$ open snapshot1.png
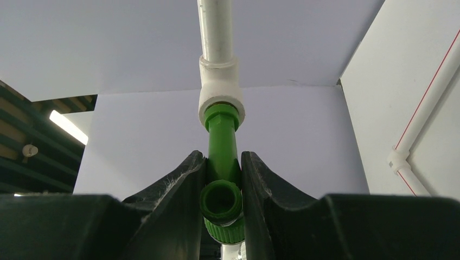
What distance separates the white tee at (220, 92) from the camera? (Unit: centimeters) I'd estimate 17.8 centimetres.
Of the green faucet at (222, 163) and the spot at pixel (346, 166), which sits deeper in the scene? It would be the spot at pixel (346, 166).
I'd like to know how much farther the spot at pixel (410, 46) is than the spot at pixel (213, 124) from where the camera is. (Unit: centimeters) Roughly 31.9 centimetres.
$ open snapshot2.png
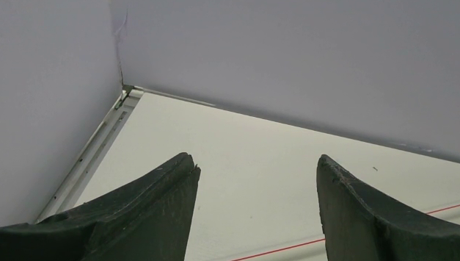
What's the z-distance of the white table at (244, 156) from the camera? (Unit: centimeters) 63.8 centimetres from the camera.
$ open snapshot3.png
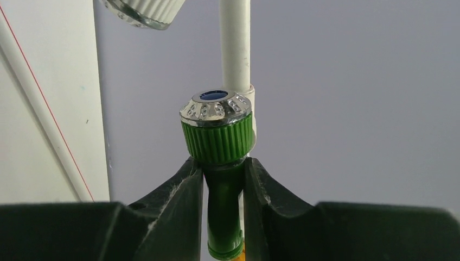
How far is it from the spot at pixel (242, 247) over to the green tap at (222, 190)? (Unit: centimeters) Estimated: 3.7 centimetres.
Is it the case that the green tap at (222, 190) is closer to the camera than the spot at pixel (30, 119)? yes
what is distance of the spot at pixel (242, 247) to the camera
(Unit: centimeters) 13.0 centimetres or so.
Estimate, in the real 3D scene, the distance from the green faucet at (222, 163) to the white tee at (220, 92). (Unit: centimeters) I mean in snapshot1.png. roughly 6.5 centimetres
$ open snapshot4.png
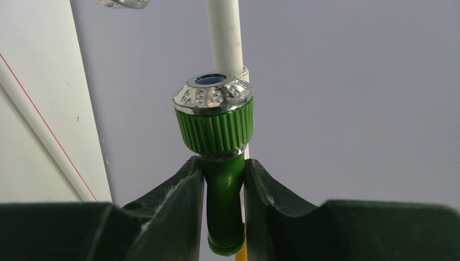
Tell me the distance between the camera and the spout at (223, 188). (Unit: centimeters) It's 11.9 centimetres away.
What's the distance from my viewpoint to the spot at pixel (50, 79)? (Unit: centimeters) 49.8 centimetres from the camera.
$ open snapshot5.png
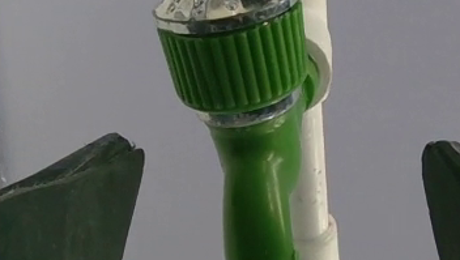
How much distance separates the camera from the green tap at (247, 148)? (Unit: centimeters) The camera is 14.7 centimetres from the green tap at (247, 148).
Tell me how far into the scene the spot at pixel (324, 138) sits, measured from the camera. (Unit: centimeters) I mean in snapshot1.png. About 79.7 centimetres.
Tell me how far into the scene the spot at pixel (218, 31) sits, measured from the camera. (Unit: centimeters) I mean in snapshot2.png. It's roughly 60.0 centimetres from the lens.
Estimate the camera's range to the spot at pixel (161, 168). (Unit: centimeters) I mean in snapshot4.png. Depth: 69.0 centimetres.
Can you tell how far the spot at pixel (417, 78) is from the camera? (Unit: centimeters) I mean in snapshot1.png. About 46.7 centimetres.
